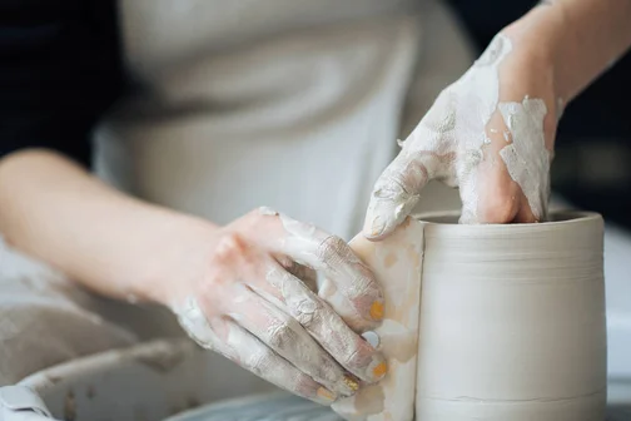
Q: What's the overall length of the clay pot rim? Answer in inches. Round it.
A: 5
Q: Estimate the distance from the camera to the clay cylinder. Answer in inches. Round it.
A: 39
